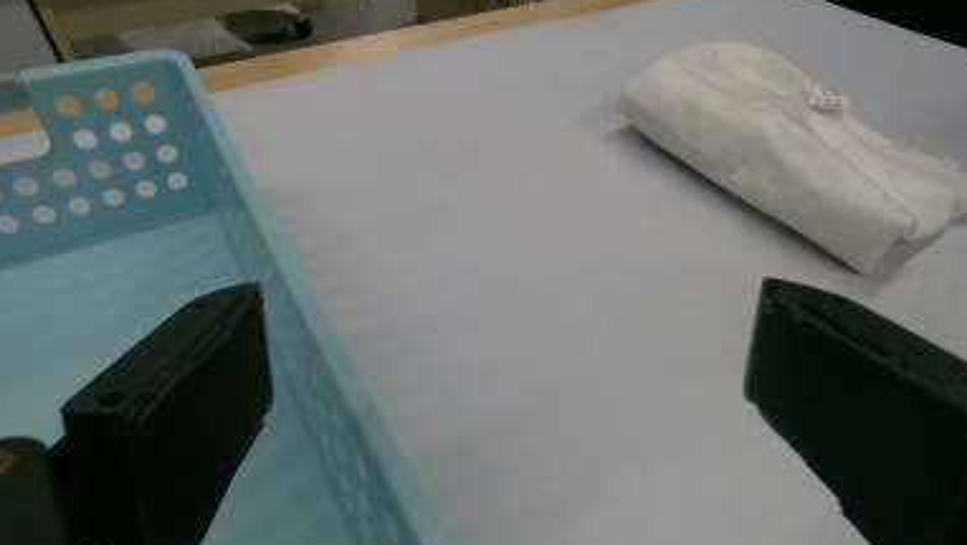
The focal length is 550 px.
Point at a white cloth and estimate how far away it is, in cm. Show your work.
Pixel: (722, 102)
Opposite edges: (653, 63), (937, 235)
Apparent size = sqrt((937 - 653)^2 + (235 - 63)^2) = 332 px
Real size: about 17.3 cm
Distance from the camera = focal length * real size / apparent size = 550 * 17.3 / 332 = 28.7 cm
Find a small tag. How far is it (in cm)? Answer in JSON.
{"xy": [829, 102], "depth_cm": 34.0}
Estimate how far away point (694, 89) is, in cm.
31.4
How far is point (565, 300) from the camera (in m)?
0.252
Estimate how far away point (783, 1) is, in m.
0.543
